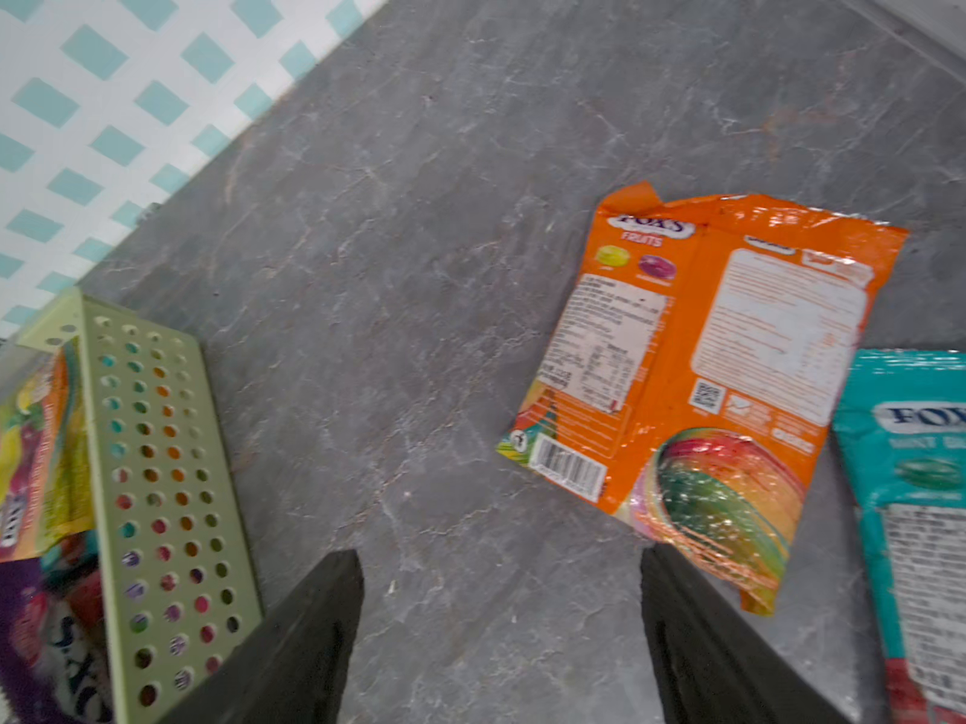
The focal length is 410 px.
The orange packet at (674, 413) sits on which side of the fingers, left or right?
right
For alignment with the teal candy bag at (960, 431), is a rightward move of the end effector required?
yes
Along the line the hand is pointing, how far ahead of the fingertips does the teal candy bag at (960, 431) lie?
around 6.6cm
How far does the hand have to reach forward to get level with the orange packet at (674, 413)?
around 9.2cm
